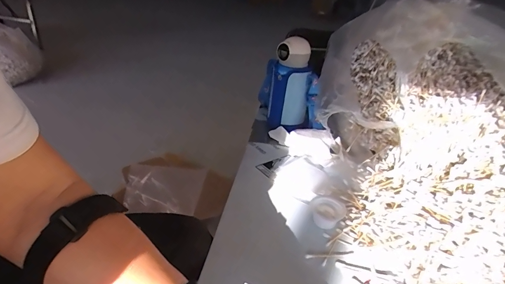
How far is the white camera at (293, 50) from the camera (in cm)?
69.9
